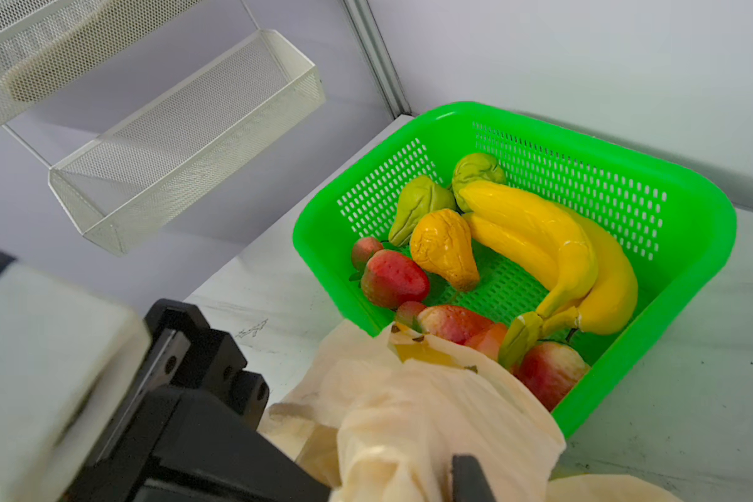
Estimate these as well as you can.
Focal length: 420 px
Prompt: Across the image, toward the twisted strip, which way does the green basket at (694, 237) need to go? Left or right?
Response: left

Prompt: The orange pear is the destination. Which way should the green basket at (694, 237) be pushed: left or right?
Response: left

Prompt: Which way, closer to the camera or farther from it, must the orange pear be carried to arrive at the twisted strip?
Response: closer

Prompt: Based on the image, is the orange pear less than 42 millimetres across? (yes/no)
Response: no

Prompt: So to get the green basket at (694, 237) to the twisted strip, are we moving it closer to the camera or farther from the camera?
Response: closer

